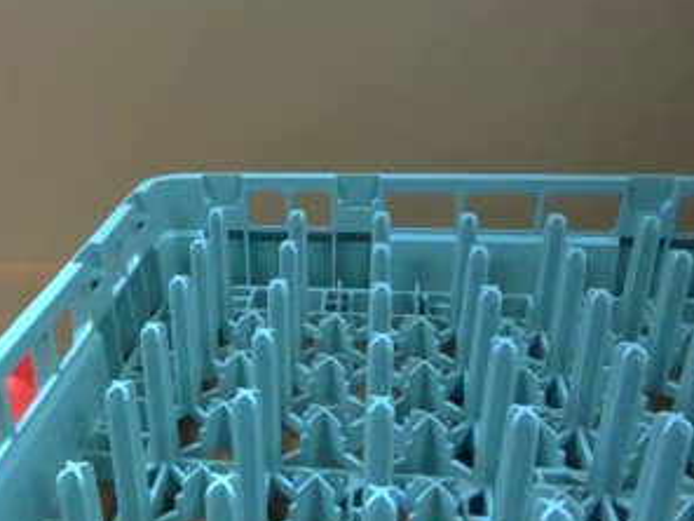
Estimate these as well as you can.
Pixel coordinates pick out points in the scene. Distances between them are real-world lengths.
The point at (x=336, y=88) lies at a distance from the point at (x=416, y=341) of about 21.1 centimeters.
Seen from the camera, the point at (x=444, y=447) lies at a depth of 39.3 centimeters.
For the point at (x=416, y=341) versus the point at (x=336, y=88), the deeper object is the point at (x=336, y=88).
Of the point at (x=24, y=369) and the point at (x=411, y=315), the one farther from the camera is the point at (x=411, y=315).
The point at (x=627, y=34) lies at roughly 57.7 centimeters from the camera.
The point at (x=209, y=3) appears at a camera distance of 56.8 centimeters.
